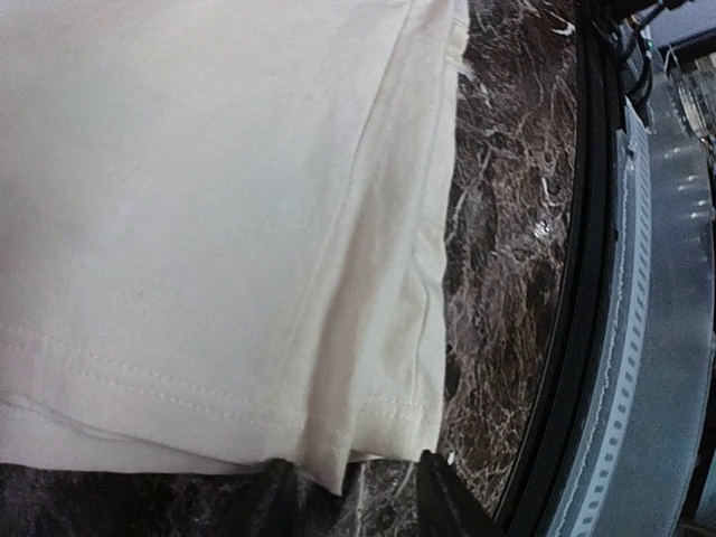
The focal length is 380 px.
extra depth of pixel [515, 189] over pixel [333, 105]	43 millimeters
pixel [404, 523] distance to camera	115 millimeters
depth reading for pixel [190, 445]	86 millimeters
